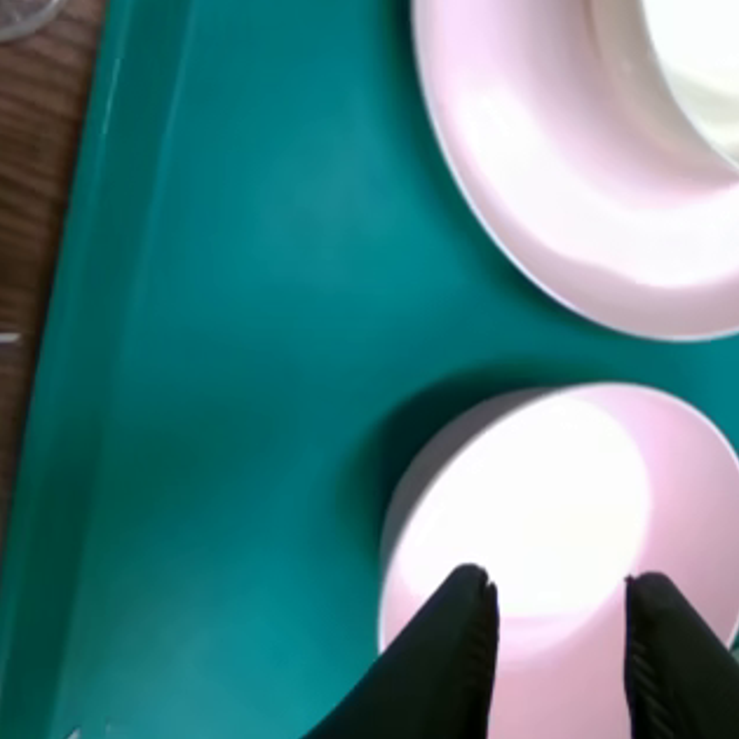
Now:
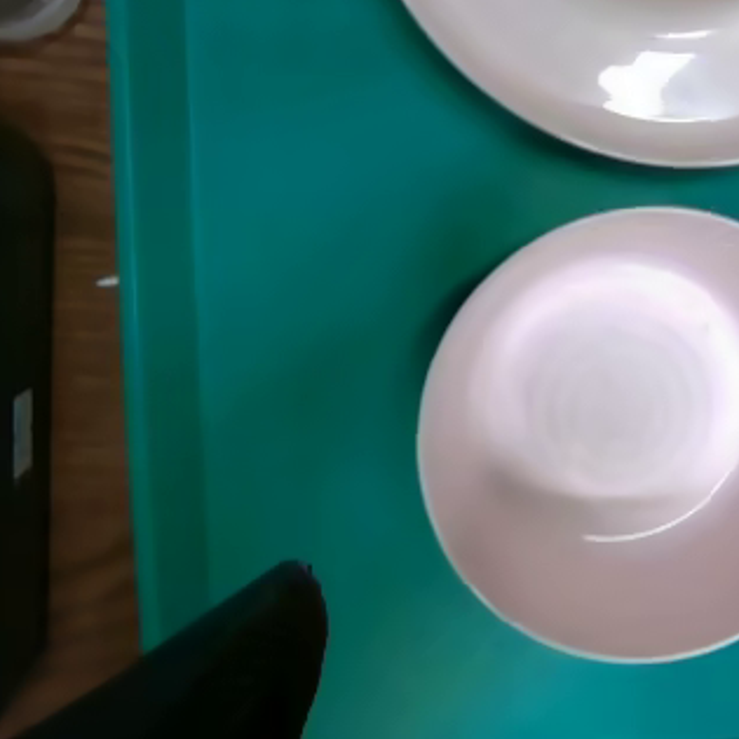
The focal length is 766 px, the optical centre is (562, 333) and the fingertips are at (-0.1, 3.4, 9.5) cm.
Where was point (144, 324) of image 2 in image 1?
[59, 395]
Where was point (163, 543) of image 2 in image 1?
[19, 638]
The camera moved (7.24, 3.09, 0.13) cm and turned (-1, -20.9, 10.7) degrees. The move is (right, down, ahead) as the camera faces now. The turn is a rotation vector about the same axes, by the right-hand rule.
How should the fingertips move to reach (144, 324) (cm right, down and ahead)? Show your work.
In image 1: (59, 395)
Lens distortion: small
Without the rotation = (59, 395) rotated by (1, 20.9, -10.7) degrees = (408, 429)
Shift in x = 408 - 144 = 264 px
Pixels from centre = 408 - 562 = -154 px
Depth = (focal length * move right - pixels from centre * move ahead) / shift = (766 * 7.24 - (-154) * 0.13) / 264 = (5545.84 - (-20.02)) / 264 = 5565.86 / 264 = 21.1 cm
Right of the camera = (x - centre x) * depth / focal length = (144 - 562) * 21.1 / 766 = -11.5 cm
Down from the camera = (y - centre y) * depth / focal length = (324 - 333) * 21.1 / 766 = -0.2 cm
Offset = (right, down, depth) - fingertips = (-11.5, -0.2, 21.1) - (-0.1, 3.4, 9.5) = (-11.4, -3.6, 11.6) cm
Between the fingers? no
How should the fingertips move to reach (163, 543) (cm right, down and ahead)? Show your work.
In image 1: (19, 638)
Lens distortion: small
Without the rotation = (19, 638) rotated by (1, 20.9, -10.7) degrees = (417, 636)
Shift in x = 417 - 163 = 254 px
Pixels from centre = 417 - 562 = -145 px
Depth = (focal length * move right - pixels from centre * move ahead) / shift = (766 * 7.24 - (-145) * 0.13) / 254 = (5545.84 - (-18.85)) / 254 = 5564.69 / 254 = 21.9 cm
Right of the camera = (x - centre x) * depth / focal length = (163 - 562) * 21.9 / 766 = -11.4 cm
Down from the camera = (y - centre y) * depth / focal length = (543 - 333) * 21.9 / 766 = 6.0 cm
Offset = (right, down, depth) - fingertips = (-11.4, 6.0, 21.9) - (-0.1, 3.4, 9.5) = (-11.3, 2.6, 12.4) cm
Between the fingers? no
